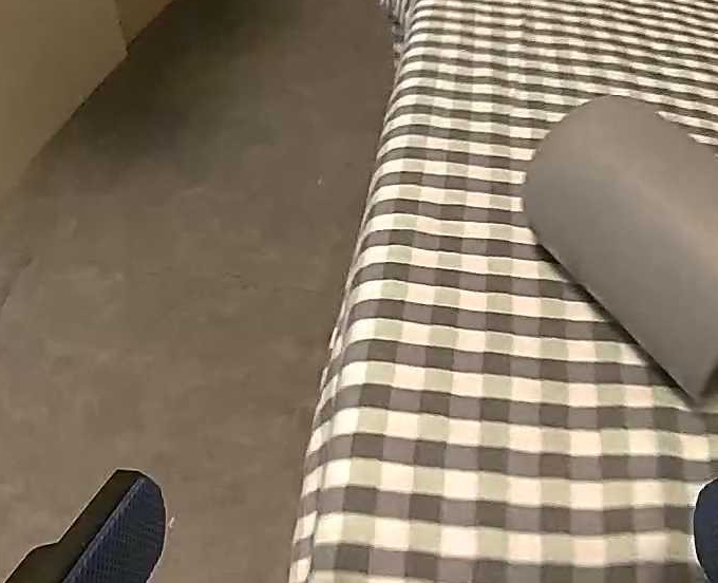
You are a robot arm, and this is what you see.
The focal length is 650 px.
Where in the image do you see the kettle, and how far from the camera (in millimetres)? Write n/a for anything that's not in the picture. n/a
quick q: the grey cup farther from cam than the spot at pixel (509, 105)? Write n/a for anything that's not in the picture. no
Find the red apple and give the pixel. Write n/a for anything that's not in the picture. n/a
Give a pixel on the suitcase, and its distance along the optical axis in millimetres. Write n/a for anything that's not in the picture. n/a
